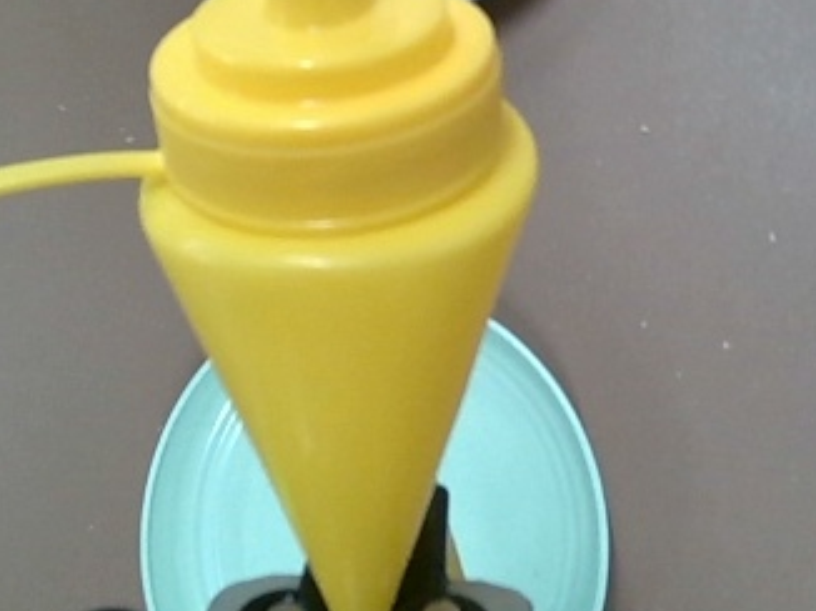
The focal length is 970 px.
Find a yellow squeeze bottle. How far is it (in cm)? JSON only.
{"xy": [336, 206], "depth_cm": 10.0}
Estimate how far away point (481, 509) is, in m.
0.39
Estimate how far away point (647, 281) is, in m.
0.39
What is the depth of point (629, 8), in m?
0.42
